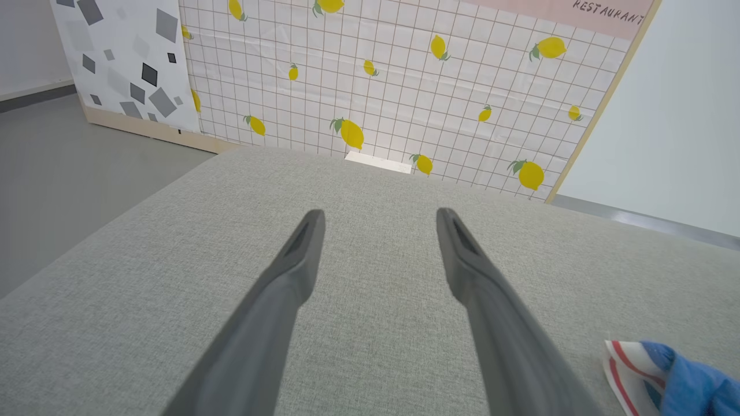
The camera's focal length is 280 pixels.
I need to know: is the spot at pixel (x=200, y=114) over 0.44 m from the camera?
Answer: yep
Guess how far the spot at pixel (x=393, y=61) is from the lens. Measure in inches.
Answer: 31.3 in, roughly.
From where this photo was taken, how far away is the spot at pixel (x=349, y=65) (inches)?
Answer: The camera is 32.3 in from the spot at pixel (x=349, y=65).
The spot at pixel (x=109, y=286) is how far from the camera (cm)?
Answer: Somewhere near 21.2 cm.
